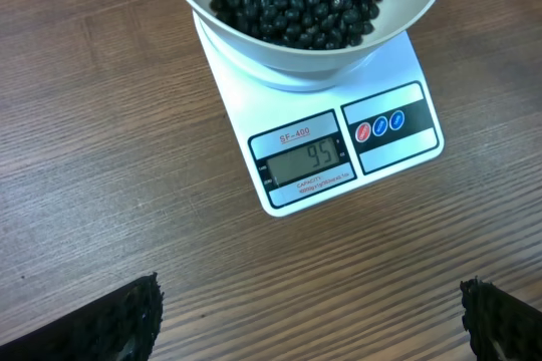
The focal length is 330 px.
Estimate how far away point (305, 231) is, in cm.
25.5
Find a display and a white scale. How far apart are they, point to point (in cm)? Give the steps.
Display: pixel (313, 156), depth ≈ 24.0 cm
White scale: pixel (335, 128), depth ≈ 24.2 cm
Offset in the image plane ≈ 2.7 cm
Depth offset = 24.2 - 24.0 = 0.2 cm
Distance = √(offset in the image plane² + depth offset²) = √(2.7² + 0.2²) = 2.7 cm
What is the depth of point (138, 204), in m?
0.239
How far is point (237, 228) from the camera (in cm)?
24.8
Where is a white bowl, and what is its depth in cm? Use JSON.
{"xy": [282, 58], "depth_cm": 17.2}
